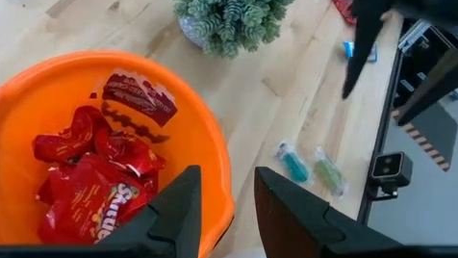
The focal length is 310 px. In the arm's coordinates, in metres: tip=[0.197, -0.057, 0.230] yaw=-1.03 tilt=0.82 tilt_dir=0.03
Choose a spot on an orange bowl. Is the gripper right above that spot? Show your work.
Orange bowl: pixel (5, 141)
Going straight down, the gripper lands at: (119, 210)
Gap right in the image ≈ -0.084 m
Gap up in the image ≈ 0.039 m
Image right, in the arm's axes = (cos(yaw), sin(yaw)) = (cos(-1.03), sin(-1.03)) = (0.515, -0.857)
Image up, in the arm's axes = (-sin(yaw), cos(yaw)) = (0.857, 0.515)
Move = gap right · image right + gap up · image up = -0.084 · (0.515, -0.857) + 0.039 · (0.857, 0.515) = (-0.010, 0.092) m
New position = tip + move = (0.197, -0.057) + (-0.010, 0.092) = (0.187, 0.035) m
Length of the move = √((-0.010)² + 0.092²) = 0.093 m
Lined up (within 0.02 m)? 0.093 ≥ 0.02, so no
